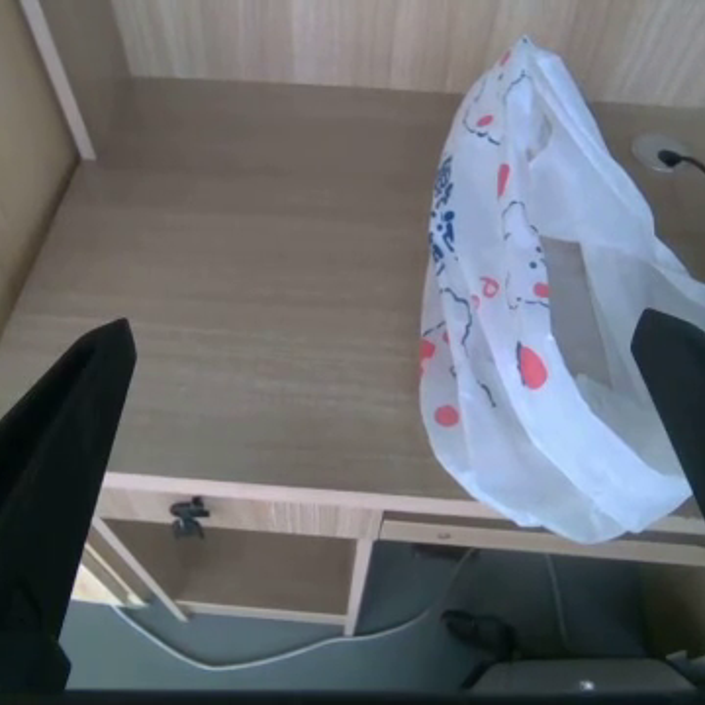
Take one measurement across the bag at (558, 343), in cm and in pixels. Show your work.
Physical size ≈ 27.4 cm
Edge pixels: (437, 173), (675, 506)
Size in the image = √((675 - 437)² + (506 - 173)²) = 409 px
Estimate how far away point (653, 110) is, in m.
0.666
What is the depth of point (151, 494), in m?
0.474
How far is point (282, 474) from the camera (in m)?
0.441
